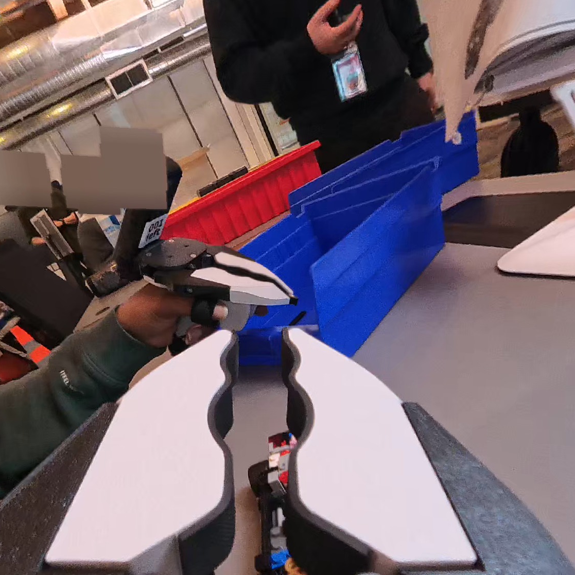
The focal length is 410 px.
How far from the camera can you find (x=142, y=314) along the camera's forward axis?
1.357 ft

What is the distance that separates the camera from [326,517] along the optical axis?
2.52 inches

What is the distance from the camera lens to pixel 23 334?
2.47m

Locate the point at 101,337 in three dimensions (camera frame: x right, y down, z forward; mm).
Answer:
(-194, 55, 418)

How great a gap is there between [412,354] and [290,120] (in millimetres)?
889

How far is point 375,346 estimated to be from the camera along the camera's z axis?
1.291 feet

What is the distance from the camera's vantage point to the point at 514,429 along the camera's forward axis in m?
0.24

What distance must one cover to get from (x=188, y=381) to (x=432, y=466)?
0.06 metres

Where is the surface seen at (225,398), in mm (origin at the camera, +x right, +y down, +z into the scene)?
(-15, 27, 96)

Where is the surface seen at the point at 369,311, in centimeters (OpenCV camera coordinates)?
(8.0, 2.8, 41.6)

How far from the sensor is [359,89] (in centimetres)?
98.8

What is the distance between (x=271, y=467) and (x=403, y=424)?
0.19 m

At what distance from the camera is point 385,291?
440mm

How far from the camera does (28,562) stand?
5.4cm

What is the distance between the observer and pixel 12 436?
1.303ft
